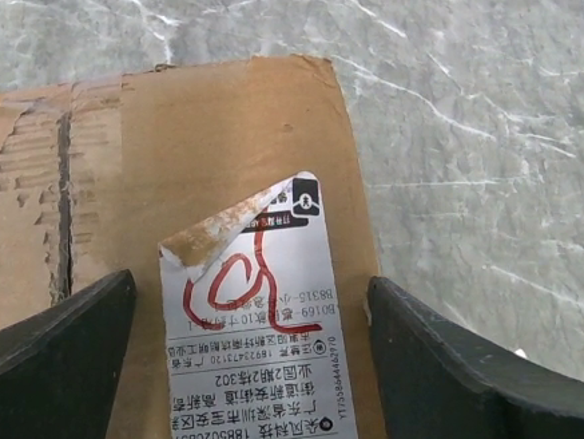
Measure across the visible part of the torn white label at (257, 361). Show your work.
True size ≈ 5.0 cm
Edges: (168, 368), (344, 356)
Size in the image = √((344 - 168)² + (368 - 356)²) = 176 px
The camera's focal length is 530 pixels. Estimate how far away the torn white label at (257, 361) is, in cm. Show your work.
Distance = focal length × true size / size in the image = 530 × 5.0 / 176 = 15.1 cm
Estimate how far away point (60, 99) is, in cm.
17.5
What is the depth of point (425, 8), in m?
0.406
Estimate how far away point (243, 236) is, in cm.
15.7
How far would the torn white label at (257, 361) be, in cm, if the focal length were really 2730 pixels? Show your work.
Distance = focal length × true size / size in the image = 2730 × 5.0 / 176 = 77.6 cm
